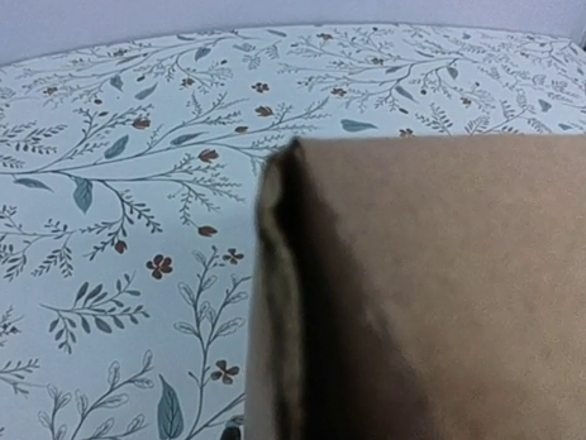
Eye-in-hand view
### Depth order question: does point (195, 276) come after point (243, 135) going away from the camera?
No.

### Find the depth of point (175, 124). Roughly is fine. Don't use digits.
Thirty-five centimetres.

### Is point (460, 51) set back farther from the camera than point (141, 118)?
Yes.

